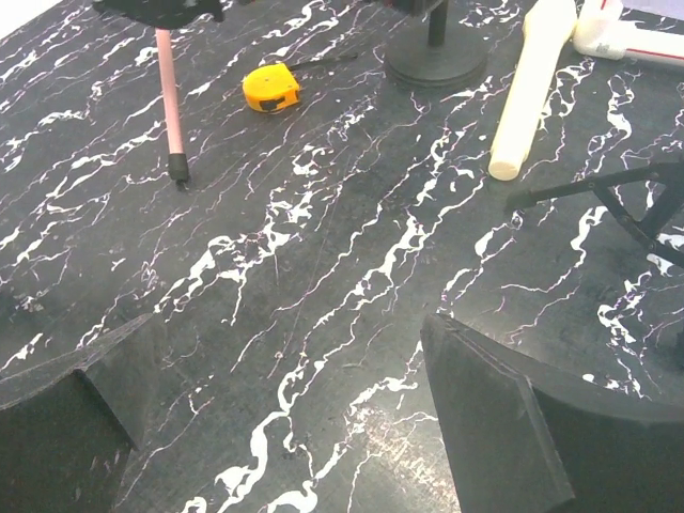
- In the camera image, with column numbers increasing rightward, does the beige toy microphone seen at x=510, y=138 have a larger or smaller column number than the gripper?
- larger
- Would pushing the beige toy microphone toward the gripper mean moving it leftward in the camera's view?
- yes
